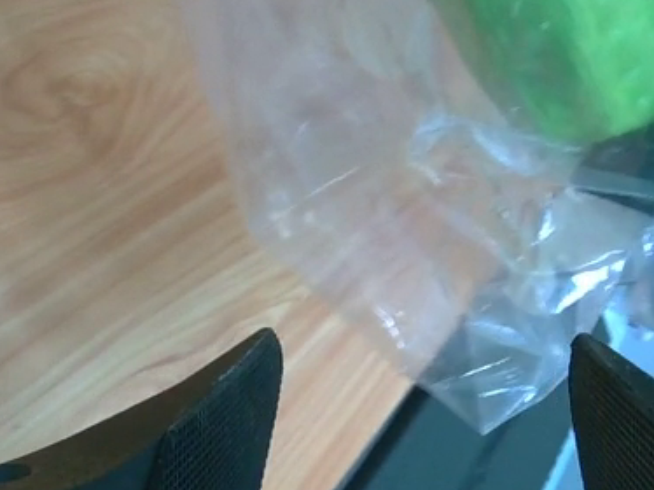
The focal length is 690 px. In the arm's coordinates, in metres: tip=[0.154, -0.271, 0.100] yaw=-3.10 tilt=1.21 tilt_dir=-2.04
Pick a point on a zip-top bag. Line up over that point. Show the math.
Zip-top bag: pixel (380, 188)
Spot straight below the gripper: (175, 345)
Error right in the picture ≈ 0.088 m
Error up in the picture ≈ 0.062 m
Picture right, in the arm's axes = (cos(yaw), sin(yaw)) = (cos(-3.10), sin(-3.10)) = (-0.999, -0.042)
Picture up, in the arm's axes = (-sin(yaw), cos(yaw)) = (0.042, -0.999)
Move = error right * picture right + error up * picture up = 0.088 * (-0.999, -0.042) + 0.062 * (0.042, -0.999) = (-0.085, -0.066) m
Target = tip + move = (0.154, -0.271) + (-0.085, -0.066) = (0.069, -0.337) m
Length of the move = sqrt((-0.085)^2 + (-0.066)^2) = 0.108 m
Lined up already (within 0.02 m)? 0.108 >= 0.02, so no
